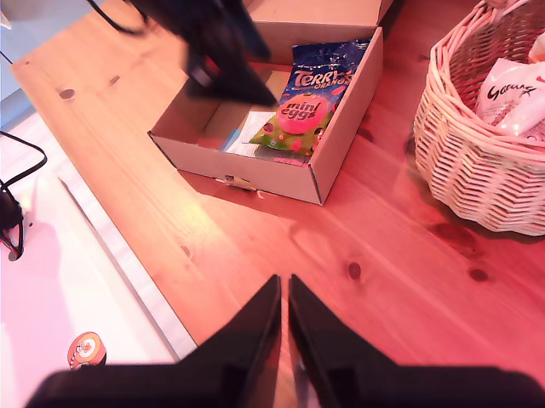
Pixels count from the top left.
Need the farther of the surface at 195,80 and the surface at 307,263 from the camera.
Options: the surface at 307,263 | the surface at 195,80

the surface at 307,263

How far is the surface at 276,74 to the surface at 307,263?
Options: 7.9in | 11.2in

11.2in

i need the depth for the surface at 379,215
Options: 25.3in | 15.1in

15.1in

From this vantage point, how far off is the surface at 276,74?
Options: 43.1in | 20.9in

20.9in

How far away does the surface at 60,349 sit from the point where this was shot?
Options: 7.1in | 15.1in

15.1in

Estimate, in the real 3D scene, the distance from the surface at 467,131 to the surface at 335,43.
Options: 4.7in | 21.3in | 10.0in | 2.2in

10.0in

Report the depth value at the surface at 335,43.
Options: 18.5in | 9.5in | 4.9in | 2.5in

18.5in

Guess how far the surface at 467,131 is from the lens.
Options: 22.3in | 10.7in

10.7in

